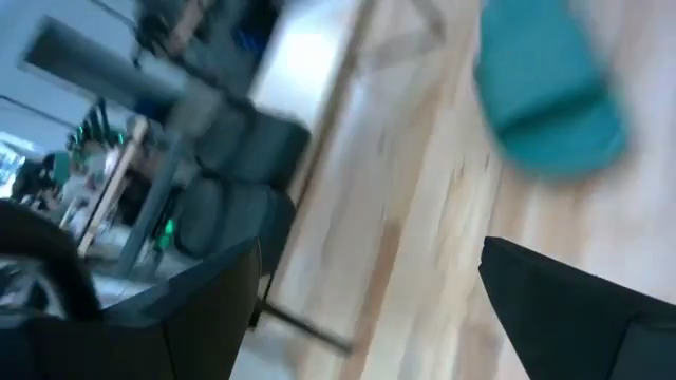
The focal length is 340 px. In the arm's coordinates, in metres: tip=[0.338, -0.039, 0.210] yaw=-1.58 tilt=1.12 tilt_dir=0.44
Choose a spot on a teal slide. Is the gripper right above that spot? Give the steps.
Teal slide: at (550, 105)
Where the gripper would land: (565, 347)
Error right in the image ≈ 0.060 m (measured in the arm's xy plane; from this camera angle, the point appears left of the landing spot)
Error up in the image ≈ 0.170 m
Image right, in the arm's axes = (cos(yaw), sin(yaw)) = (cos(-1.58), sin(-1.58)) = (-0.009, -1.000)
Image up, in the arm's axes = (-sin(yaw), cos(yaw)) = (1.000, -0.009)
Move = error right * image right + error up * image up = 0.060 * (-0.009, -1.000) + 0.170 * (1.000, -0.009) = (0.169, -0.062) m
Goal = tip + move = (0.338, -0.039) + (0.169, -0.062) = (0.507, -0.101) m
Distance to move = sqrt(0.169^2 + (-0.062)^2) = 0.180 m
Lined up (within 0.02 m)? 0.180 >= 0.02, so no
